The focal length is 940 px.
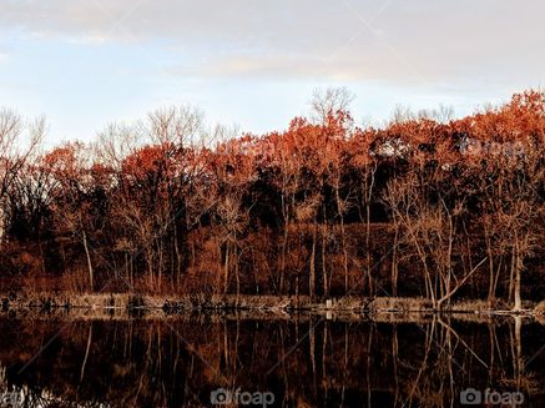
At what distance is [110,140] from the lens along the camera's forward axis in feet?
214

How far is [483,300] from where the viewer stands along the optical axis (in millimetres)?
47913

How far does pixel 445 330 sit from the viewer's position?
36.4m

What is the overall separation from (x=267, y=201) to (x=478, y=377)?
140 ft

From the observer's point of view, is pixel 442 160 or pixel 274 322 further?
pixel 442 160

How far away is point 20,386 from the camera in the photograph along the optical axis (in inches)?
787

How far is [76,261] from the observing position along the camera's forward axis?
60079 millimetres

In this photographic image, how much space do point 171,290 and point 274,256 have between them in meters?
11.6

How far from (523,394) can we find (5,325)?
78.4 ft

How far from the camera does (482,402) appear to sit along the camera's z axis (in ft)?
60.8

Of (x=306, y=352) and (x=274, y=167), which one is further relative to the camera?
(x=274, y=167)

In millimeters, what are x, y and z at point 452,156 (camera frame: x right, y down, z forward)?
(11000, -2894, 58629)

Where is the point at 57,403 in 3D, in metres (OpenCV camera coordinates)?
(-4.16, 3.87, 17.93)

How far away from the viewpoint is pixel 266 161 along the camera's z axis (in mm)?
67357

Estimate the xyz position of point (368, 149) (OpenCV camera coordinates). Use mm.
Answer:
(6450, -3692, 64143)

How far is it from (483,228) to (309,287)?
10.2 m

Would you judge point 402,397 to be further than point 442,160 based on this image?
No

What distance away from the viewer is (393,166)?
64562 mm

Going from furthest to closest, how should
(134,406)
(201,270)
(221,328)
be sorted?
(201,270) → (221,328) → (134,406)

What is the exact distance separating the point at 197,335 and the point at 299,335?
3717mm

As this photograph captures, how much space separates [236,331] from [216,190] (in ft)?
71.8

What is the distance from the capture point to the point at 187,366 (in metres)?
23.9

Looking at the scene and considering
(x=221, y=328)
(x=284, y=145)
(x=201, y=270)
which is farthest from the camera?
(x=284, y=145)
